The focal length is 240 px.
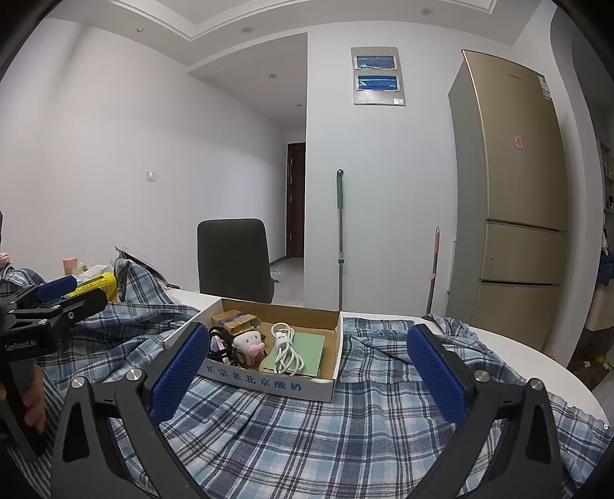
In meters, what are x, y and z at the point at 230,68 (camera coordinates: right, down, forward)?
(-0.760, -1.891, 1.717)

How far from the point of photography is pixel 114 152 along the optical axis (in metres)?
1.171

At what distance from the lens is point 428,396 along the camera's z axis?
235 mm

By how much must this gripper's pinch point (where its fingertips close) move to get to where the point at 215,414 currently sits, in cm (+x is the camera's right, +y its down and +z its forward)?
(-9.9, 13.5, 7.1)

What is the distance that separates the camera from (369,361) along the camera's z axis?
0.325 meters

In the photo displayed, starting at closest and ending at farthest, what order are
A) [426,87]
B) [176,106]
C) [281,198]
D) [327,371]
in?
[327,371] < [426,87] < [176,106] < [281,198]

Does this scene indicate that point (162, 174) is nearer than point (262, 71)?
Yes

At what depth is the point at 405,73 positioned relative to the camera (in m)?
1.084

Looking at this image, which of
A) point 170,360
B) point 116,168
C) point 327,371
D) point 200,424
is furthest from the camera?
point 116,168

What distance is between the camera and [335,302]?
1516 millimetres

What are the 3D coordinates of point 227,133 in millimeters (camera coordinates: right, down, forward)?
(-940, -1476, 2447)

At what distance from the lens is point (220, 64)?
5.276 feet

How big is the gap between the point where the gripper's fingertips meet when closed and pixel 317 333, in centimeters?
29.2

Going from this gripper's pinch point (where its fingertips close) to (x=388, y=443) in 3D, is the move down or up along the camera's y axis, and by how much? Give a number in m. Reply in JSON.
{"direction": "down", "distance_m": 0.150}

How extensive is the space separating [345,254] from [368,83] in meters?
1.140

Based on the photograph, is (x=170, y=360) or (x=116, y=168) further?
(x=116, y=168)

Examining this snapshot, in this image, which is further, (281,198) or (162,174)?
(281,198)

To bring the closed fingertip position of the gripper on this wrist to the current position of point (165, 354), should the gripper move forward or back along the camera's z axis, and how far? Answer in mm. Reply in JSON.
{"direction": "back", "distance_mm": 52}

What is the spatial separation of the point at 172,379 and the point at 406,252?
1.416 m

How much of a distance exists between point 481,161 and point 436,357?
1056mm

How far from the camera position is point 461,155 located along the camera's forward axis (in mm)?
1011

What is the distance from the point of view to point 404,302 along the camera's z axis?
1374 mm

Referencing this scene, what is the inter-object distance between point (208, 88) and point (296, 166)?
94.29 inches

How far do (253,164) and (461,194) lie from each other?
9.163 feet

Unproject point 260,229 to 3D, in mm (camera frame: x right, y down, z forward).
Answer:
(-224, -135, 1157)

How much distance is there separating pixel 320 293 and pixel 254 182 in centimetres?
228.4

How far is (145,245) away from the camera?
161.8 centimetres
